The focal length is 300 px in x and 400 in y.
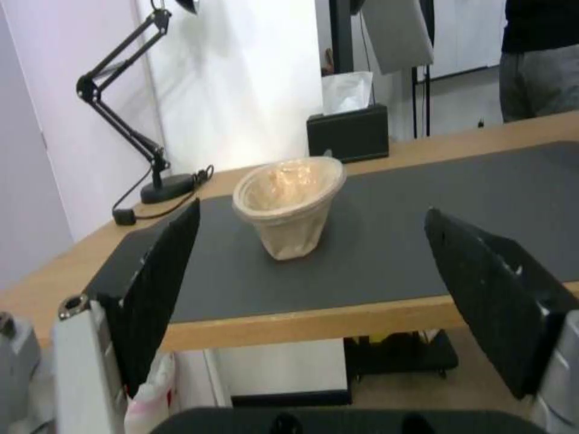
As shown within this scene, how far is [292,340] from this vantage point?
0.998 feet

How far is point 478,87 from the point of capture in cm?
268.5

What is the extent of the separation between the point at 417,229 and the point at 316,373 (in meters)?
0.937

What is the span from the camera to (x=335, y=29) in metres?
1.034

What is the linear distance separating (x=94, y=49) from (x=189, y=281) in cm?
81.2

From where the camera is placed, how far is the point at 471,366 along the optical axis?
120.7cm

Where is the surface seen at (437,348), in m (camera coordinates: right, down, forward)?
(0.646, 0.424, 1.265)

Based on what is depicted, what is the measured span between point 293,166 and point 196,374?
91.8 cm

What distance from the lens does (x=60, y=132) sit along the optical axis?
3.166 feet

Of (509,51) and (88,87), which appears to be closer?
(88,87)

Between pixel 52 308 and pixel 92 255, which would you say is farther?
pixel 92 255

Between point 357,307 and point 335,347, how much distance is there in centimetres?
93.1

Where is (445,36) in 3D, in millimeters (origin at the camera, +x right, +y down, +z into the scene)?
(1364, -1192, 2533)

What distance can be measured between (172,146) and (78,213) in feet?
1.323

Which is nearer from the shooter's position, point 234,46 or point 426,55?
point 234,46

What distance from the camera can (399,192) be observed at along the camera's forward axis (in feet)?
1.635

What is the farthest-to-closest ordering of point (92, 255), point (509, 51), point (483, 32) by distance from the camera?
point (483, 32) → point (509, 51) → point (92, 255)

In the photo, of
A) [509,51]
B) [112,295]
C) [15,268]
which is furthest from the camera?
[509,51]

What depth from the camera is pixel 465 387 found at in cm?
113.9

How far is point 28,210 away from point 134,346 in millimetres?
1127

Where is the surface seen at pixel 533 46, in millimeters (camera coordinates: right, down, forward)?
(832, -439, 988)

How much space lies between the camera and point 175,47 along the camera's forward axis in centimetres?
88.3

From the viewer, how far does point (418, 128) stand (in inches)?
108.64
